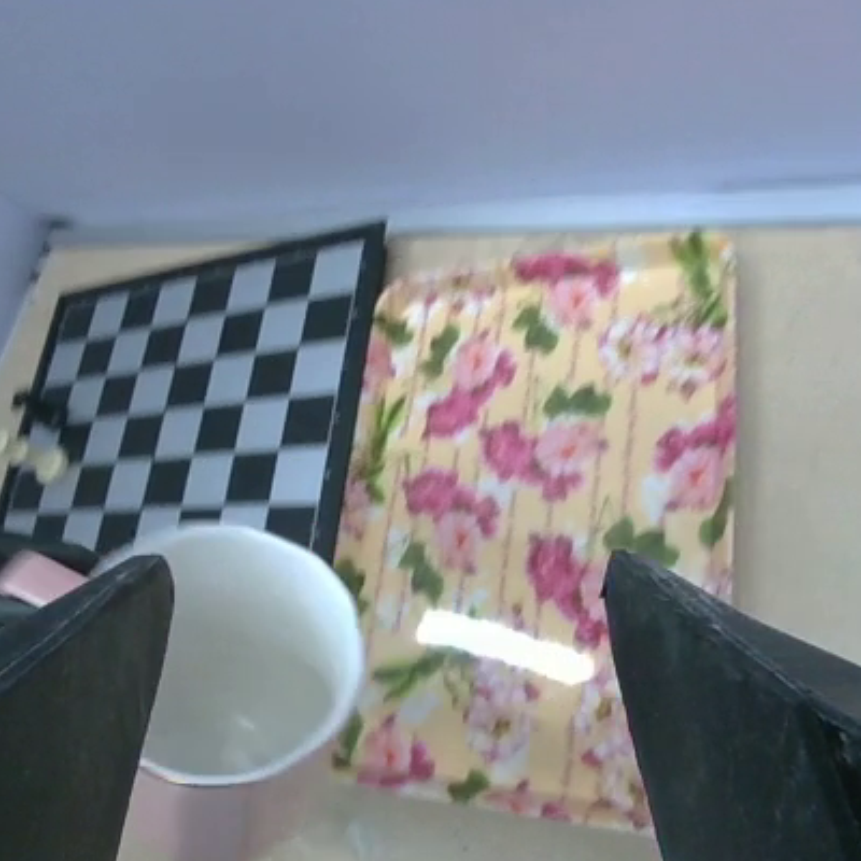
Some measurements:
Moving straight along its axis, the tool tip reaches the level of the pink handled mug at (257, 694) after 4 centimetres.
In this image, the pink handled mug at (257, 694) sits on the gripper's left.
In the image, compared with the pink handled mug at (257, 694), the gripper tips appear higher.
